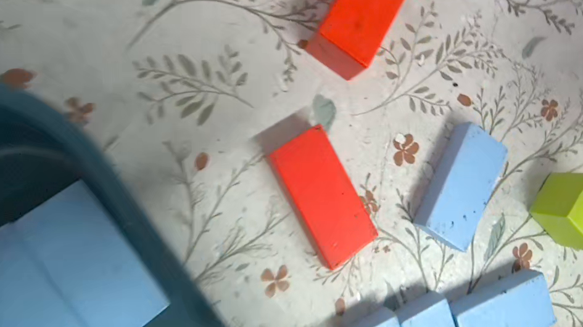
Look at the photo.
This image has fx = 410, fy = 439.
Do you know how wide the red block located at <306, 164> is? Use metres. 0.028 metres
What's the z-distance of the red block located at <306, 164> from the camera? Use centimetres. 19.3 centimetres
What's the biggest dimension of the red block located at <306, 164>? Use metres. 0.058 metres
